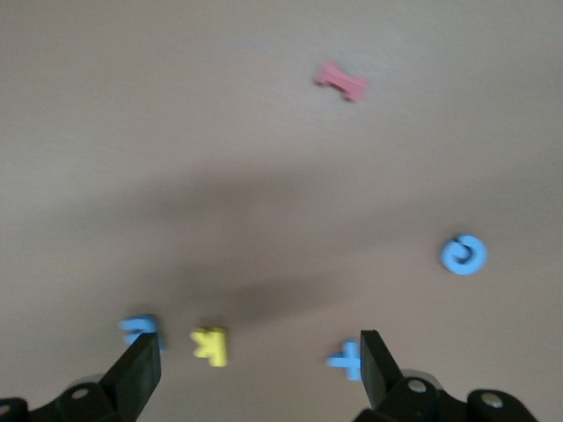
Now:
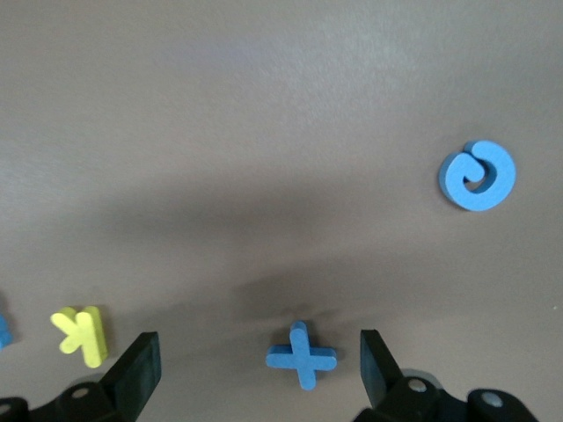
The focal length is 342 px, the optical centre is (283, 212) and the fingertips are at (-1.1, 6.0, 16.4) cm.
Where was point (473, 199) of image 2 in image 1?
[458, 267]
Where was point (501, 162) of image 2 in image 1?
[478, 249]
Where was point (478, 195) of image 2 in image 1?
[462, 265]
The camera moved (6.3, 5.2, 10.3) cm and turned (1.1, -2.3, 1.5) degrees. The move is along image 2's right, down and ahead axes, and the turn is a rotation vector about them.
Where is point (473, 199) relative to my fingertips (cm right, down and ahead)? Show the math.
Same point in image 1: (458, 267)
Lens distortion: small
With the camera's turn undone = (458, 267) rotated by (-1.1, 2.3, -1.5) degrees = (478, 270)
Parallax in y = 270 − 199 = 71 px
Pixels from centre = 270 − 212 = 58 px
Depth = (focal length × move down − pixels from centre × move ahead) / parallax = (342 × 5.2 − 58 × 10.3) / 71 = (1778.4 − 597.4) / 71 = 1181 / 71 = 16.6 cm
Right of the camera = (x − centre x) × depth / focal length = (473 − 283) × 16.6 / 342 = 9.2 cm
Down from the camera = (y − centre y) × depth / focal length = (199 − 212) × 16.6 / 342 = -0.6 cm
From the fingertips = (right, down, depth) − fingertips = (9.2, -0.6, 16.6) − (-1.1, 6.0, 16.4) = (10.3, -6.6, 0.2) cm
If I closed now, would that point be between the fingertips? no
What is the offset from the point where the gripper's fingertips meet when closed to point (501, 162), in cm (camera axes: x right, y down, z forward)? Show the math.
Same point in image 1: (478, 249)
Lens distortion: small
With the camera's turn undone = (478, 249) rotated by (-1.1, 2.3, -1.5) degrees = (498, 251)
Parallax in y = 251 − 162 = 89 px
Pixels from centre = 251 − 212 = 39 px
Depth = (focal length × move down − pixels from centre × move ahead) / parallax = (342 × 5.2 − 39 × 10.3) / 89 = (1778.4 − 401.7) / 89 = 1376.7 / 89 = 15.5 cm
Right of the camera = (x − centre x) × depth / focal length = (501 − 283) × 15.5 / 342 = 9.9 cm
Down from the camera = (y − centre y) × depth / focal length = (162 − 212) × 15.5 / 342 = -2.3 cm
From the fingertips = (right, down, depth) − fingertips = (9.9, -2.3, 15.5) − (-1.1, 6.0, 16.4) = (11.0, -8.3, -0.9) cm
If I closed now, would that point be between the fingertips? no
